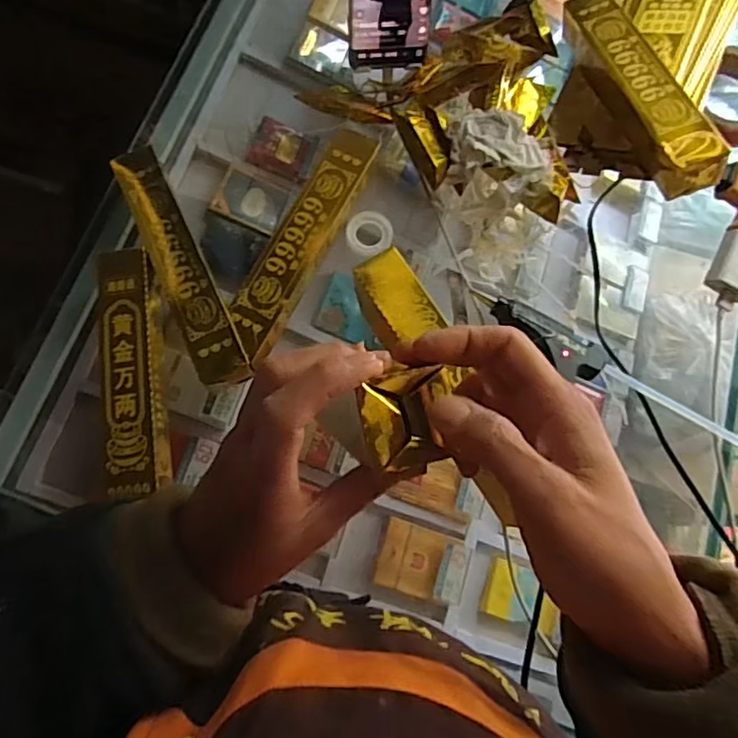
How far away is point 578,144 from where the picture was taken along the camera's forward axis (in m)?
0.549

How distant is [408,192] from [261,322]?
0.286m

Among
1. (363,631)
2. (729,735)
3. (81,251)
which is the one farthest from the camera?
(81,251)

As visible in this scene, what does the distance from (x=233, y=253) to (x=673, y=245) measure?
545 millimetres

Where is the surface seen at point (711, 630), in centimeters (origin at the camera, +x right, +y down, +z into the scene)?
(13.0, 9.8, 25.1)

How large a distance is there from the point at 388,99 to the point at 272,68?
0.156 metres

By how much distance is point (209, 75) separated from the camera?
0.570 m

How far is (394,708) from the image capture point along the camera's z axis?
0.231 m

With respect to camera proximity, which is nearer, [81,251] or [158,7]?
[81,251]

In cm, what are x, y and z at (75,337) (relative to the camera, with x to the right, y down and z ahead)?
(-26.6, -3.0, 50.5)

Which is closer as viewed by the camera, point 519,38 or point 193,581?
point 193,581

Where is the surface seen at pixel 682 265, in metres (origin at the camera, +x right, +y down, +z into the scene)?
(0.385, -0.133, 0.754)

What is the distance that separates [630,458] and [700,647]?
1.752 feet

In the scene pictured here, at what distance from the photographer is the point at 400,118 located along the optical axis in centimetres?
53.5

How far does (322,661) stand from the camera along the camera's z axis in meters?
0.262

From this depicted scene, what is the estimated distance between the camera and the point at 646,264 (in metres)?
0.749

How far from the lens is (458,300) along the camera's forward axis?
524 millimetres

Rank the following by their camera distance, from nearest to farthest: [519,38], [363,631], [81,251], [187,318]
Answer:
[363,631] → [187,318] → [81,251] → [519,38]

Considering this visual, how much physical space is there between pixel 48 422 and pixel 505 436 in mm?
424

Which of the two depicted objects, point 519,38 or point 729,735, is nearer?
point 729,735

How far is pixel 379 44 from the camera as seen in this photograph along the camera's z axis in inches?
20.12

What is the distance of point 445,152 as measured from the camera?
536mm

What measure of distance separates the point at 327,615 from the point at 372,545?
271 mm
